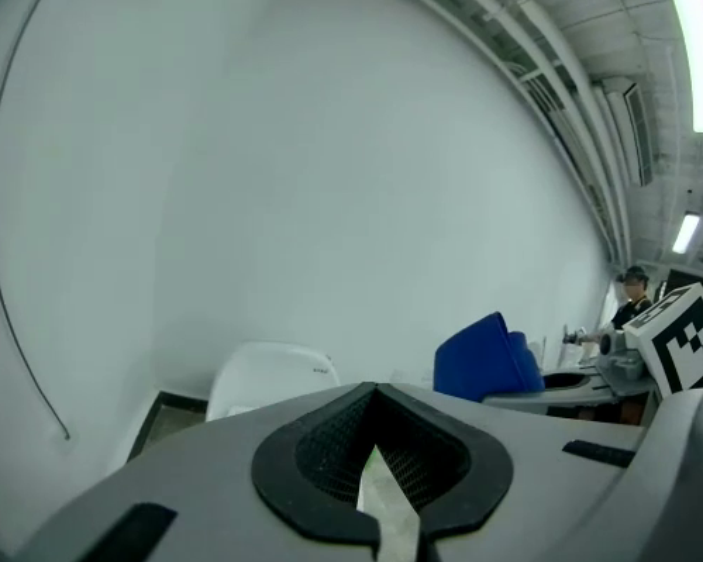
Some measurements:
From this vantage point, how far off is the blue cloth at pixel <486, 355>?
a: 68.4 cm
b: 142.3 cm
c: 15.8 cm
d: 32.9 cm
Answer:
c
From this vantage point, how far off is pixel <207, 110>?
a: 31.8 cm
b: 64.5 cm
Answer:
b
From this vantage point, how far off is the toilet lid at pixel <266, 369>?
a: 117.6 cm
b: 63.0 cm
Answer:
b
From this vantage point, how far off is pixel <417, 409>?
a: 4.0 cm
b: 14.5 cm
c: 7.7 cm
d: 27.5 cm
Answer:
c
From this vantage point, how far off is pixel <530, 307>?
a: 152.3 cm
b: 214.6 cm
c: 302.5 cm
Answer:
a
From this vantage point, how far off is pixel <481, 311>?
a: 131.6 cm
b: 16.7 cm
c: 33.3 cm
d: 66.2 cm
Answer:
a
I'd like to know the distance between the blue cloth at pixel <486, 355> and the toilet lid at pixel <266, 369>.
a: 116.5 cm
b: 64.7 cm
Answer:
b
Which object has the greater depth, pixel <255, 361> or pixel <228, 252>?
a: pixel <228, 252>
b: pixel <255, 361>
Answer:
a
